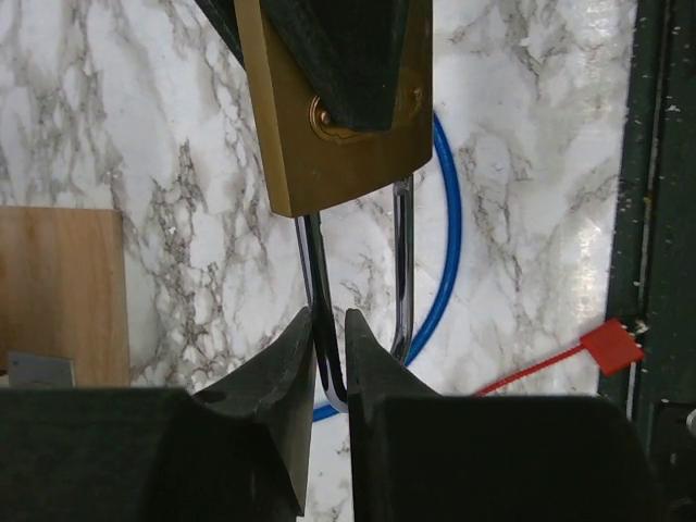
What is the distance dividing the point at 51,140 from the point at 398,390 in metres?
0.531

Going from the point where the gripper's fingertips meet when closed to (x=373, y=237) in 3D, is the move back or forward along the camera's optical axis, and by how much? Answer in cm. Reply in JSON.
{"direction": "forward", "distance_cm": 22.7}

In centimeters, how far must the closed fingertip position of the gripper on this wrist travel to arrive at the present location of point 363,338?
4.0

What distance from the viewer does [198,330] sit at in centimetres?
44.1

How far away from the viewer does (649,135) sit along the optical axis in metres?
0.311

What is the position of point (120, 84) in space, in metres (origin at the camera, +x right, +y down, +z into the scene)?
(-0.233, -0.183, 0.425)

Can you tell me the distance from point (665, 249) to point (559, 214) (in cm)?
8.0

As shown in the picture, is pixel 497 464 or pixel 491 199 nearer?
pixel 497 464

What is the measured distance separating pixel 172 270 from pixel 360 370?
39.7 cm

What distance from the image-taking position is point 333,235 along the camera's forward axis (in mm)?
386

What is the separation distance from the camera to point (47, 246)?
1.529 ft

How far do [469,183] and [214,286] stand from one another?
263 millimetres

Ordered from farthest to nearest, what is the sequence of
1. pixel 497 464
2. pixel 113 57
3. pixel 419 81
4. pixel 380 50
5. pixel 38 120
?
pixel 38 120 → pixel 113 57 → pixel 419 81 → pixel 380 50 → pixel 497 464

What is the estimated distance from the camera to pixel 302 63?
0.085 meters

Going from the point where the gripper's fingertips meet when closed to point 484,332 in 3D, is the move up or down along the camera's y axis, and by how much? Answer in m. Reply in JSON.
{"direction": "down", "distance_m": 0.037}

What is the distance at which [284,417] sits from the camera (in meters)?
0.069

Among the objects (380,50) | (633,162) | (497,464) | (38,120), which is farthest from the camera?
(38,120)

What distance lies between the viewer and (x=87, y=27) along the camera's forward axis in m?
0.426

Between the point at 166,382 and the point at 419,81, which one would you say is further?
the point at 166,382

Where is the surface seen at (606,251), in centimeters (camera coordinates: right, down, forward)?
(19.8, -1.1, 32.7)

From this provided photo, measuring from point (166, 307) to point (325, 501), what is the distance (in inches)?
10.20

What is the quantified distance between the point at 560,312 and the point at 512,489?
0.352m

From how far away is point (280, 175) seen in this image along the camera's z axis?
0.093 meters

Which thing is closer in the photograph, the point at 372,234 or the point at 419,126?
the point at 419,126

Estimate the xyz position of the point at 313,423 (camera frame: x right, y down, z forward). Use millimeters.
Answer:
(-37, 156, 420)

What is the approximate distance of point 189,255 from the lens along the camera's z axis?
1.414 ft

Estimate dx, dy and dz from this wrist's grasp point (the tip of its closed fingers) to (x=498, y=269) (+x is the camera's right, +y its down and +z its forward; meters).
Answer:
(0.128, -0.016, 0.202)
